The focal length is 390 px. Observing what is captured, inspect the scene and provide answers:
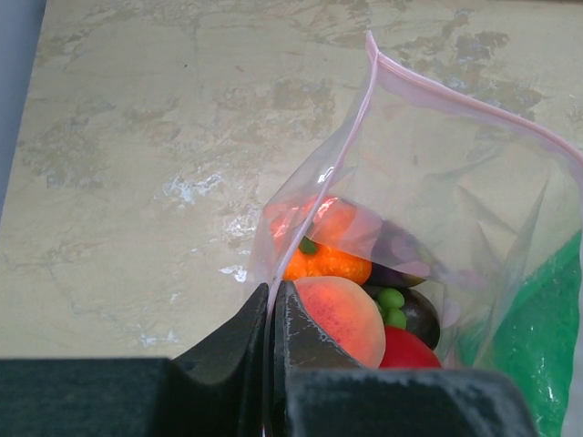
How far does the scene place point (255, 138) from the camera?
1.470ft

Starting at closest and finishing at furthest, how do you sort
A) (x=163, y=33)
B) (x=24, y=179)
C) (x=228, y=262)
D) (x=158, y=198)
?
(x=228, y=262) → (x=158, y=198) → (x=24, y=179) → (x=163, y=33)

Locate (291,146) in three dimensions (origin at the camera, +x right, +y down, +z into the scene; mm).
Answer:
(1, -81, 439)

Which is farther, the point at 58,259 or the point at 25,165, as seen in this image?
the point at 25,165

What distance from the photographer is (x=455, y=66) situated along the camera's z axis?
44.5 centimetres

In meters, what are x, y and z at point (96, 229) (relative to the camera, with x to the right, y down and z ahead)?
(-0.217, 0.013, 0.437)

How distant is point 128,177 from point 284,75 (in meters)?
0.22

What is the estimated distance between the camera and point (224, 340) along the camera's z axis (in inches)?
3.40

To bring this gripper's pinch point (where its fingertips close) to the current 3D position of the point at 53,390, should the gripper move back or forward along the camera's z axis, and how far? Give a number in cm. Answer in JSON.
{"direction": "back", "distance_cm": 11.7}

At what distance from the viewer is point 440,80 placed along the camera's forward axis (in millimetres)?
443

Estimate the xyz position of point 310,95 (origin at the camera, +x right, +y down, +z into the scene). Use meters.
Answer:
(0.022, -0.144, 0.457)

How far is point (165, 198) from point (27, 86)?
0.28 m

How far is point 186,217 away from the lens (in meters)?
0.43

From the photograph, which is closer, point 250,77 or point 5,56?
point 250,77

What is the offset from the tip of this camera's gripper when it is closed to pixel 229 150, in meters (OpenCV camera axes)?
(-0.066, -0.103, 0.300)

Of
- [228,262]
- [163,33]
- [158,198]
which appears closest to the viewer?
[228,262]

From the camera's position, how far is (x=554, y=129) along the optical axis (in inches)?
15.98

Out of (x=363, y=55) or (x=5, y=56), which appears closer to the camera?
(x=363, y=55)

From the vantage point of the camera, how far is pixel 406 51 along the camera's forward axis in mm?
460

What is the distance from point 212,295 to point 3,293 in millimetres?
237

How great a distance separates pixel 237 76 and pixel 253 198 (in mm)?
161

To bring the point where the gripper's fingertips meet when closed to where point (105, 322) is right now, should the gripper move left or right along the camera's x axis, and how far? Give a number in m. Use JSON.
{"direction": "left", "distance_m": 0.186}

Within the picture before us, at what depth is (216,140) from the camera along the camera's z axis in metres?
0.45

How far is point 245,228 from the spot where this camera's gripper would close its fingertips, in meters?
0.27

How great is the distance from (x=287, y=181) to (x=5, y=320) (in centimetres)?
33.5

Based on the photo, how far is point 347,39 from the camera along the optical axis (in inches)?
18.73

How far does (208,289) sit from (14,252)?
23.5 cm
